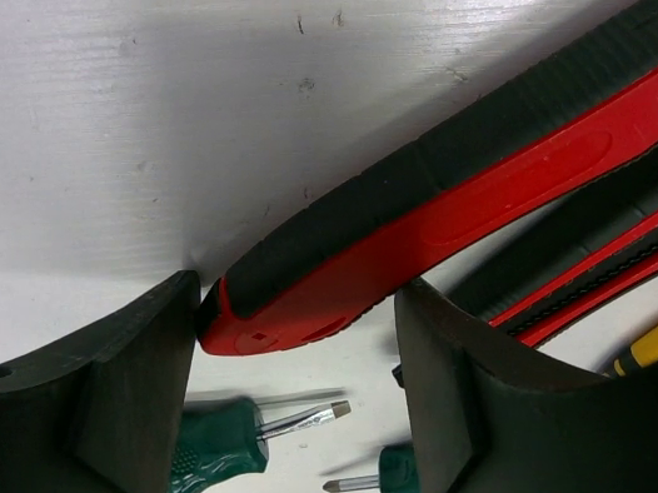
Which sideways error, left or right from the camera's view, does the gripper have when the red-black cutter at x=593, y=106 is the reference?
Answer:
left
Suppose the gripper grabbed at its current spot and missed the red-black cutter; from the camera's view, was the red-black cutter to the left or right of the miss?
Answer:
right
